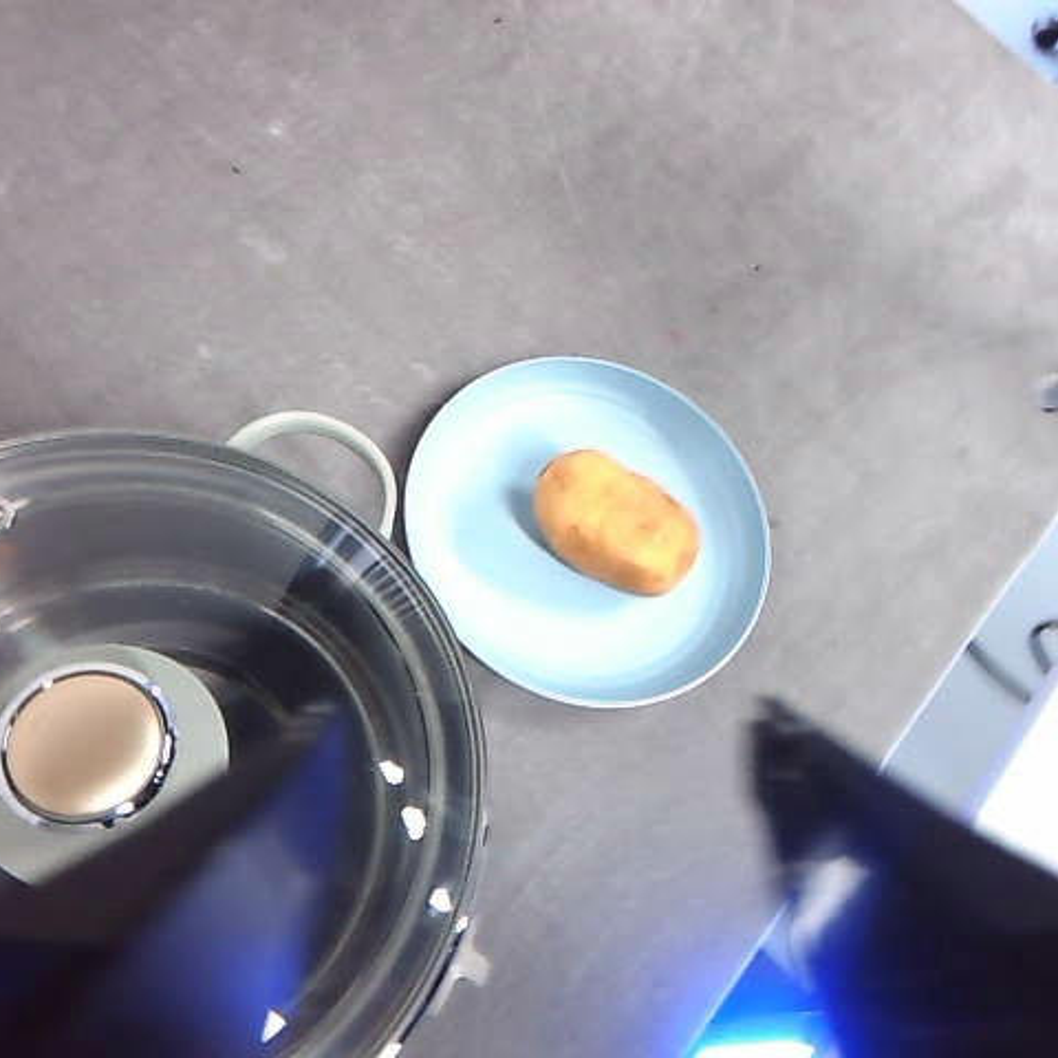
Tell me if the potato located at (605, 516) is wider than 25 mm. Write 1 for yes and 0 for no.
1

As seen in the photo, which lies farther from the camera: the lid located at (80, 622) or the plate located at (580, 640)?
the plate

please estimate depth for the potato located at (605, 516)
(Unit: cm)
49.9 cm

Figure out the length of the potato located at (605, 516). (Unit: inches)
3.6 in

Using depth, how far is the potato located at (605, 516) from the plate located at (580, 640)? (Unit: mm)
68 mm

